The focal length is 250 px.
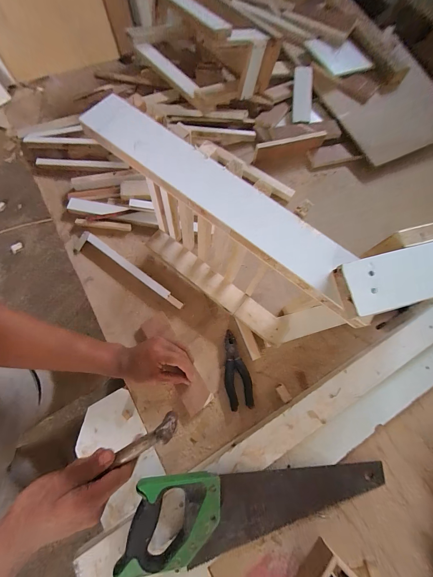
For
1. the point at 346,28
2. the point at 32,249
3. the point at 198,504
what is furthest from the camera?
the point at 32,249

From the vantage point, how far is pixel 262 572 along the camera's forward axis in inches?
15.27

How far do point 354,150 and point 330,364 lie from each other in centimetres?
55.6

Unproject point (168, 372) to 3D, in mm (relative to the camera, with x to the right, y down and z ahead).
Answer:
(-85, 150, 443)

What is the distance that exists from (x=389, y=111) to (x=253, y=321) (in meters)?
0.70

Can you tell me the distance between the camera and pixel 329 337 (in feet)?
1.71

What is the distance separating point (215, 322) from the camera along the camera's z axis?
1.716 ft

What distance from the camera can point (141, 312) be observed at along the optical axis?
52.0 cm

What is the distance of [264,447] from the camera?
41.7 cm

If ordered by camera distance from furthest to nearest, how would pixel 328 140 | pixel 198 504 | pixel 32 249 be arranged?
pixel 32 249
pixel 328 140
pixel 198 504

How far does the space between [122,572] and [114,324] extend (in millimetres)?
364

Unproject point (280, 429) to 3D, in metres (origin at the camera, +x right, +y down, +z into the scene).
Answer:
(0.110, 0.244, 0.428)

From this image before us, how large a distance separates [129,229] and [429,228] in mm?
539

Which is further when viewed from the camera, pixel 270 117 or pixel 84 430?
pixel 270 117

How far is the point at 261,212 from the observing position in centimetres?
25.6

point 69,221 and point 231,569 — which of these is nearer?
point 231,569

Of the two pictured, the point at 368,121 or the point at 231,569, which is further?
the point at 368,121

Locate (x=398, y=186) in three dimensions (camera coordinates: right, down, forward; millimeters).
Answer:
(480, -268, 656)

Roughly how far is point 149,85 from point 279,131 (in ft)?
1.39

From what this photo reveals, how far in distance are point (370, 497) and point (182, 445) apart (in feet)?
1.10

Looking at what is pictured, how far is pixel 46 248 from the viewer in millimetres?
1382

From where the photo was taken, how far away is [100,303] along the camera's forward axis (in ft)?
1.75

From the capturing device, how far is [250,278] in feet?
1.86
